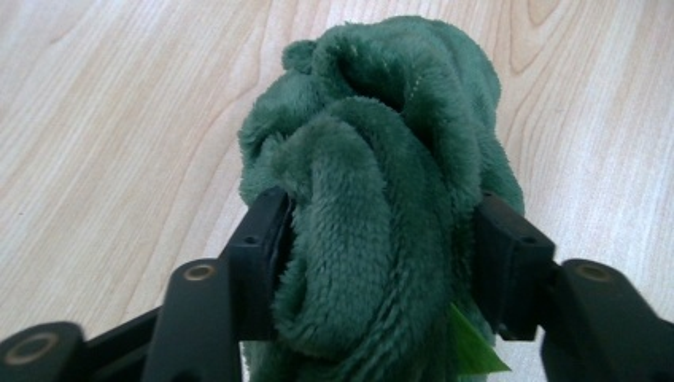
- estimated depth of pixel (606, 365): 4.8 centimeters.
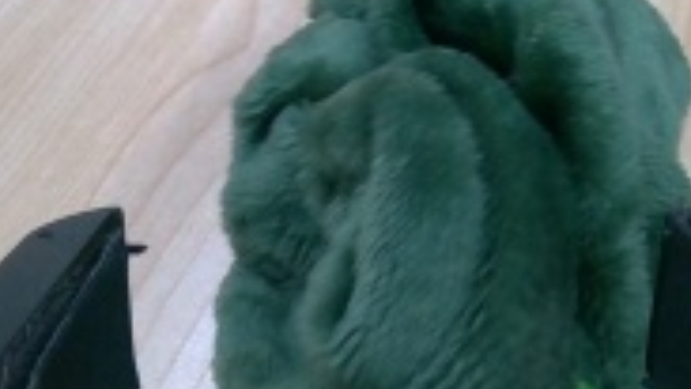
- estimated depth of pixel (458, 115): 11.7 centimeters.
